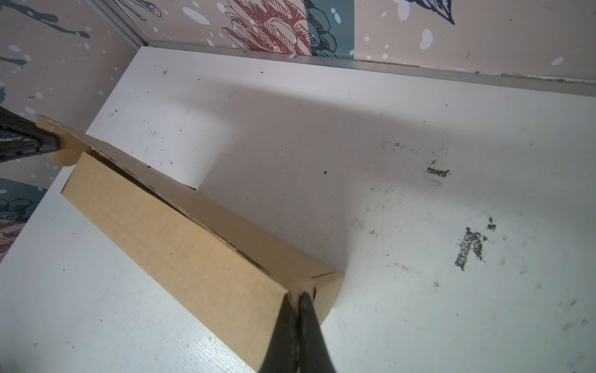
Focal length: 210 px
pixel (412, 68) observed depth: 353mm
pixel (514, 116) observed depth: 275mm
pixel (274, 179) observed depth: 344mm
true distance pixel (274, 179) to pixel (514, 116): 338mm
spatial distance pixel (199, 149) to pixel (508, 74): 521mm
